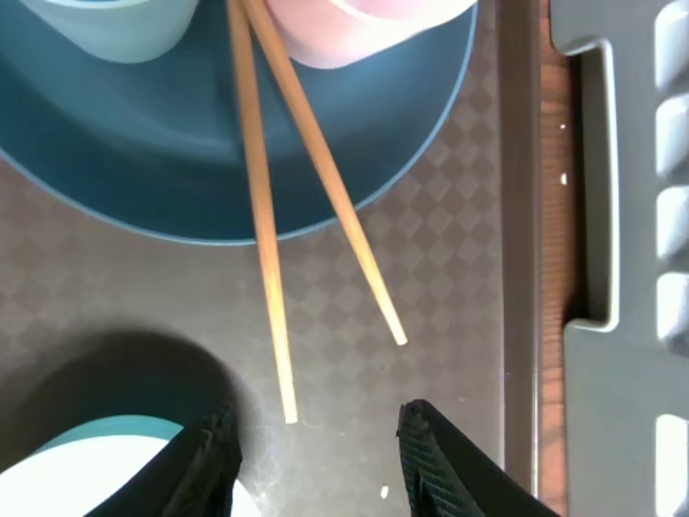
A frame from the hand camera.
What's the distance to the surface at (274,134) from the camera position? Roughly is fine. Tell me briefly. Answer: It's 8 inches away.
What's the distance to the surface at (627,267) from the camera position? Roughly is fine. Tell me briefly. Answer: It's 10 inches away.
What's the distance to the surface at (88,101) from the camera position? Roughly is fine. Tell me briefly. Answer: It's 7 inches away.
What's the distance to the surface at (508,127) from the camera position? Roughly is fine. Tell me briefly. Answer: It's 10 inches away.
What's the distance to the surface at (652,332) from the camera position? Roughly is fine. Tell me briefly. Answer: It's 9 inches away.
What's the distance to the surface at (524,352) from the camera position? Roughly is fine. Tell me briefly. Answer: It's 11 inches away.
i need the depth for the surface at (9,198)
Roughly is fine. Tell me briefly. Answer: 7 inches from the camera.
